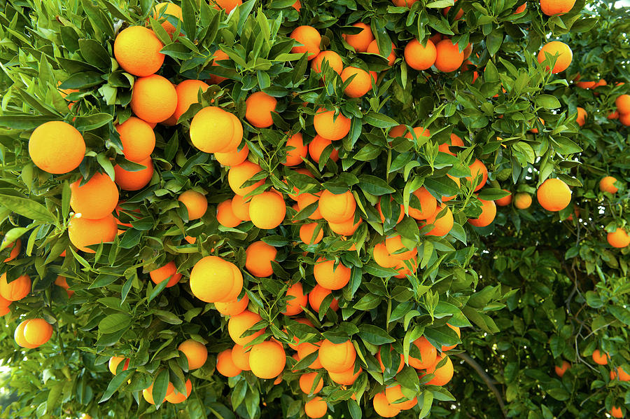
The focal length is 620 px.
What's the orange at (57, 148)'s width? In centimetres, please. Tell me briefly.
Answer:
The width of the orange at (57, 148) is 7.4 centimetres.
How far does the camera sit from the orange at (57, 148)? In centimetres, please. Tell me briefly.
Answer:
Measured from the camera, the orange at (57, 148) is 78.3 centimetres away.
